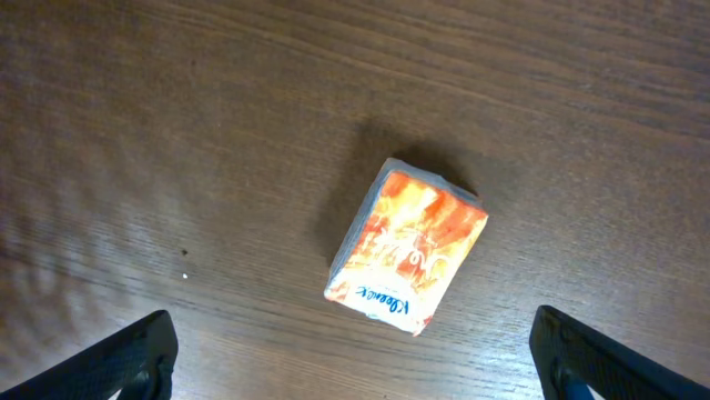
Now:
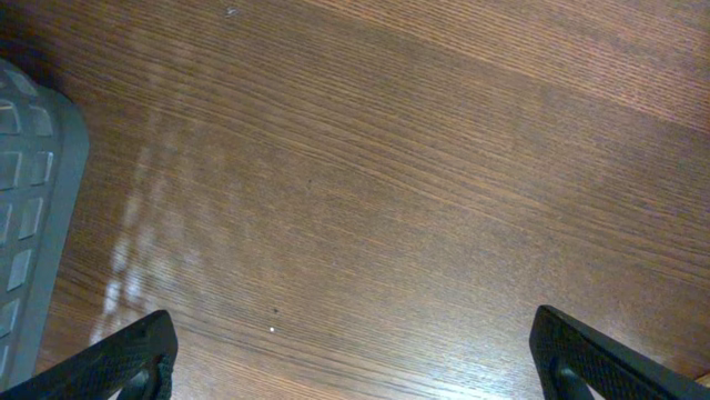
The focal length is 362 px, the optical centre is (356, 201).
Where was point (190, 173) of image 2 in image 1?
[30, 69]
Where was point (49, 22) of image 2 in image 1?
out of view
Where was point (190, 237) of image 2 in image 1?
[57, 161]
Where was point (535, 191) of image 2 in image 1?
[546, 44]
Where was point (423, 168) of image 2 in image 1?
[358, 23]
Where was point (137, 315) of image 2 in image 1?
[25, 266]
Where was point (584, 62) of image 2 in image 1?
out of view
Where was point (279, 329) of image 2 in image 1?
[193, 275]
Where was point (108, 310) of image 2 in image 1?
out of view
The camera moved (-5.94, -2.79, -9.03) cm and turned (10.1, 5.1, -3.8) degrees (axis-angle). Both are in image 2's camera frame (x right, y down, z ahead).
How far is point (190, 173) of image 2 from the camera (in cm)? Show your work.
In image 1: (30, 69)
Lens distortion: small
With the camera's turn undone = (30, 69) rotated by (-10.1, -5.1, 3.8) degrees = (-5, 107)
Parallax in x = -5 - 190 = -195 px
Pixels from centre = -5 - 356 = -361 px
Depth = (focal length · move right - pixels from centre · move ahead) / parallax = (362 · (-5.94) - (-361) · (-9.03)) / (-195) = (-2150.28 - 3259.83) / (-195) = -5410.11 / (-195) = 27.7 cm
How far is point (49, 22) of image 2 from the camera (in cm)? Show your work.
In image 1: out of view, so can't triangulate
Depth ≈ 26.6 cm
